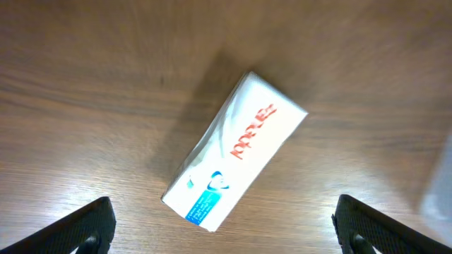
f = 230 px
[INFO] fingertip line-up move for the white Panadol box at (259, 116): 0.9 in to the right, 0.3 in up
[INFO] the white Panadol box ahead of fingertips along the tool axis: 3.0 in
